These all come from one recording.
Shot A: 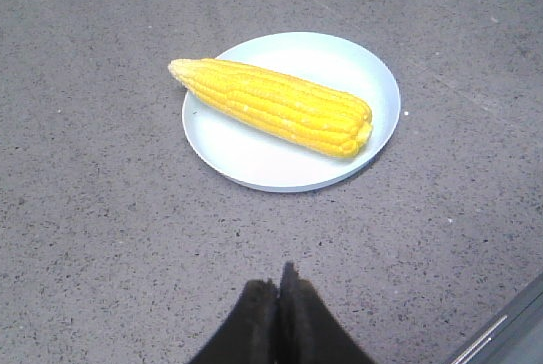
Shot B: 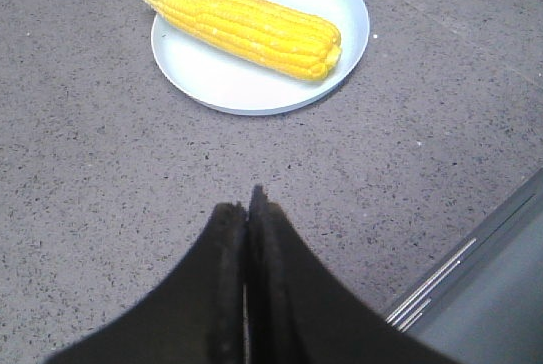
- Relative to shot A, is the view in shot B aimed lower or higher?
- Lower.
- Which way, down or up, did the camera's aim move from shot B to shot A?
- Up.
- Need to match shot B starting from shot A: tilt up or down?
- Down.
